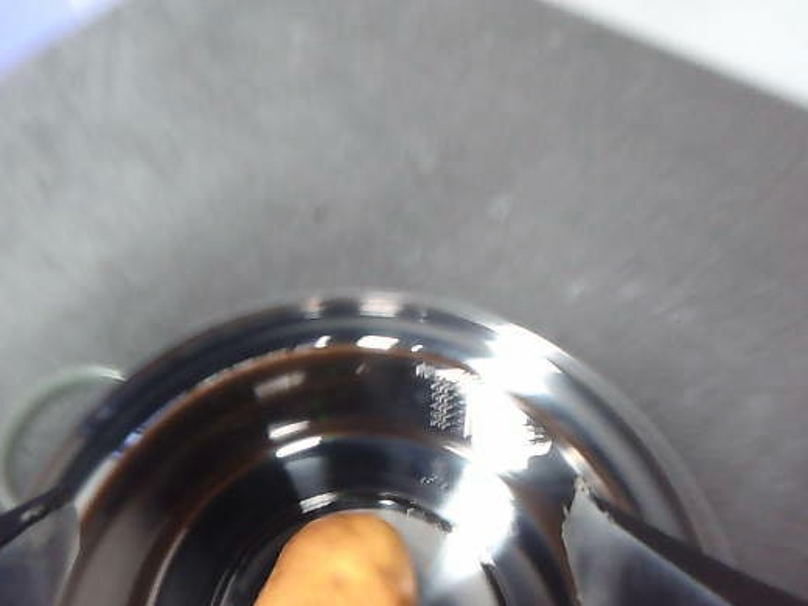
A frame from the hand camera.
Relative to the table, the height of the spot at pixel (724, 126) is 0.0 centimetres.
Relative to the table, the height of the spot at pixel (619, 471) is 12.9 centimetres.
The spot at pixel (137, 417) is 13.4 centimetres above the table.
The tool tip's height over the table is 23.0 centimetres.
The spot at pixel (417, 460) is 6.8 centimetres above the table.
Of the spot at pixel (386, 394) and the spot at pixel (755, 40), the spot at pixel (386, 394) is higher.
